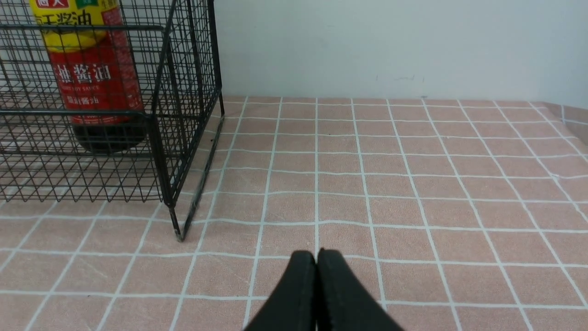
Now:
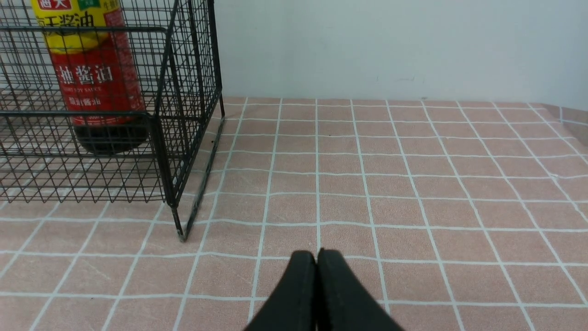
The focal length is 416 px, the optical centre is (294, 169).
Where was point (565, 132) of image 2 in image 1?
[567, 131]
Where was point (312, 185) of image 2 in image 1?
[311, 184]
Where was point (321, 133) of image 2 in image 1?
[321, 132]
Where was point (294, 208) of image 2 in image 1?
[293, 207]
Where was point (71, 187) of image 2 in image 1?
[69, 186]
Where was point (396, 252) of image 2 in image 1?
[395, 252]
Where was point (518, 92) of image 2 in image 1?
[520, 91]
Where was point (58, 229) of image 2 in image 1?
[55, 227]
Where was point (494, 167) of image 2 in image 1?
[495, 166]
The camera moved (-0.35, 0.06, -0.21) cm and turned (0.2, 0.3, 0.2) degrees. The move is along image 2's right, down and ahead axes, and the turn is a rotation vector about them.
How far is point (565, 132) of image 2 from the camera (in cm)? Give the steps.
Same point in image 1: (567, 131)
Lens distortion: small
With the camera's turn undone = (567, 131) rotated by (-0.2, -0.3, -0.2) degrees = (564, 132)
Parallax in x = 564 - 565 = -1 px, too small to triangulate
Estimated depth ~ 55.2 cm
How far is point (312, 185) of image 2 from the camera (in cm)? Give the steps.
Same point in image 1: (311, 184)
Lens distortion: small
With the camera's turn undone = (311, 184) rotated by (-0.2, -0.3, -0.2) degrees = (309, 185)
Parallax in x = 309 - 312 = -3 px, too small to triangulate
Estimated depth ~ 44.6 cm
